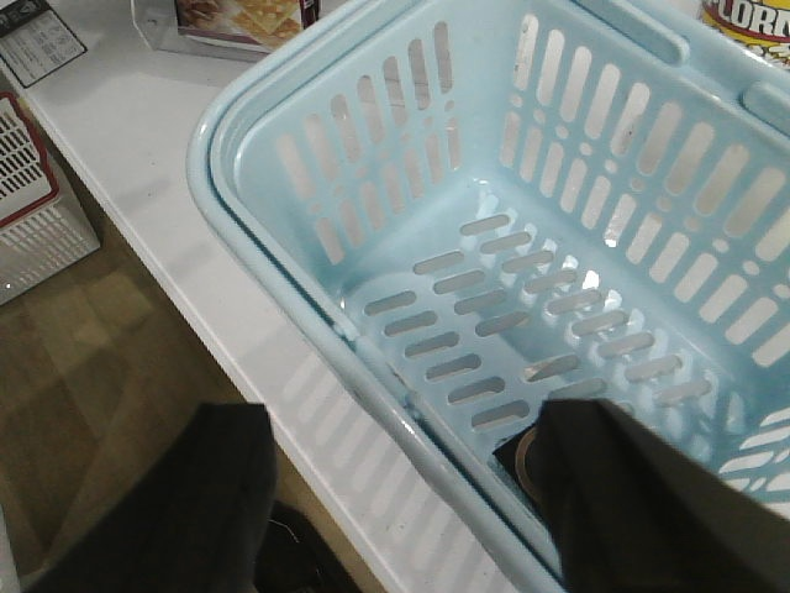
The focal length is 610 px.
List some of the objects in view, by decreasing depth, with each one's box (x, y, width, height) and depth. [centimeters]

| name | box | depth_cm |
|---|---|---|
| white plastic basket | [0, 94, 99, 210] | 133.6 |
| black and white label card | [0, 0, 86, 88] | 60.7 |
| light blue plastic basket | [189, 0, 601, 591] | 46.0 |

